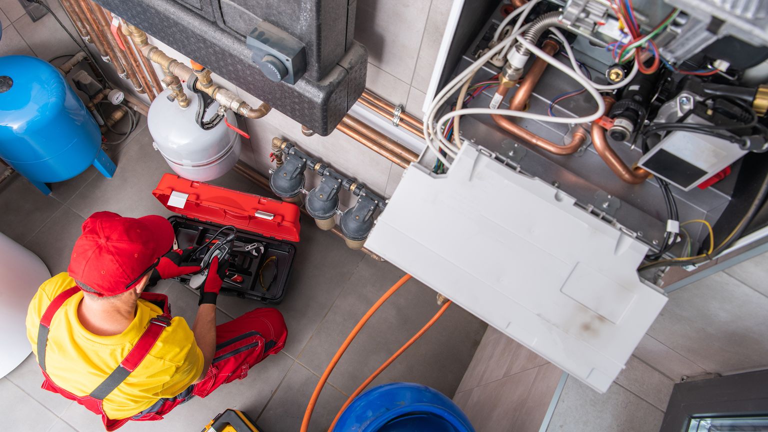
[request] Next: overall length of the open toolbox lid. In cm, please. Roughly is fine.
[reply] 52 cm
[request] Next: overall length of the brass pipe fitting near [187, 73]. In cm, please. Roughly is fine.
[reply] 45 cm
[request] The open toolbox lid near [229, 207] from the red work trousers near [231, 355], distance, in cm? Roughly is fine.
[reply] 49 cm
